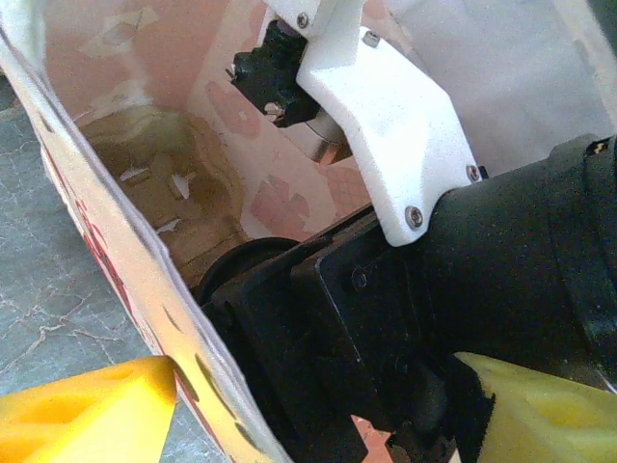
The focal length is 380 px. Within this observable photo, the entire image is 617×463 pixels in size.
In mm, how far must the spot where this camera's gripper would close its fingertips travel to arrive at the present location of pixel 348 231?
36

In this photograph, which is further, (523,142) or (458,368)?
(523,142)

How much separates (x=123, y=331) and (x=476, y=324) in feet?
0.843

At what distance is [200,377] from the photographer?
90 mm

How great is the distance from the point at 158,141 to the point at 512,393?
28.7 cm

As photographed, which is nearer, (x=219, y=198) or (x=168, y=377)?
(x=168, y=377)

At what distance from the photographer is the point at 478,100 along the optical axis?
0.495 ft

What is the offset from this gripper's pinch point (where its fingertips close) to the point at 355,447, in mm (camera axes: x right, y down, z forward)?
(12, 21, 5)

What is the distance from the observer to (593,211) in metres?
0.068

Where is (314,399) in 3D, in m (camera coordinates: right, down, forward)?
(0.003, 0.039, 0.088)

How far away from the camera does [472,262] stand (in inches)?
3.28

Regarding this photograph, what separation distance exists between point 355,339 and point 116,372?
52 millimetres

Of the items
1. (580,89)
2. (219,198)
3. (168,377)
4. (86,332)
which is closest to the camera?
(168,377)

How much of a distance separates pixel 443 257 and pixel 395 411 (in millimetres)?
37

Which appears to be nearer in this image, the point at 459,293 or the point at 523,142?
the point at 459,293

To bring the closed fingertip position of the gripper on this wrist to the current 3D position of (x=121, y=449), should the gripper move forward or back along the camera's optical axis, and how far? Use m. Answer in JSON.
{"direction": "back", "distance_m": 0.023}

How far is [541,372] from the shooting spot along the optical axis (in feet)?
0.254

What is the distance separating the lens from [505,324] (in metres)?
0.081

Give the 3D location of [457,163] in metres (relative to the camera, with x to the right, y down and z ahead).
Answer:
(0.045, -0.020, 0.110)

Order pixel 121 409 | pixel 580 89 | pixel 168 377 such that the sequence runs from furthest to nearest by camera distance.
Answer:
pixel 580 89 → pixel 168 377 → pixel 121 409

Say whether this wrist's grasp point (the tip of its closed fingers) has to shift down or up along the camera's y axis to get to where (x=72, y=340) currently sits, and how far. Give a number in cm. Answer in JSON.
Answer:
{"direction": "down", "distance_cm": 3.9}

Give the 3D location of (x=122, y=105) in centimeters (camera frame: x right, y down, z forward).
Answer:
(-12.7, -8.9, 26.5)

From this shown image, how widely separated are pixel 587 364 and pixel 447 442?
0.131ft

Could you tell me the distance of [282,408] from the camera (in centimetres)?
8.5

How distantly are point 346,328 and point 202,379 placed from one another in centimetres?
3.6

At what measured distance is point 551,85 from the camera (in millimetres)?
132

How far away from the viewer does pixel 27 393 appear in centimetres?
7.2
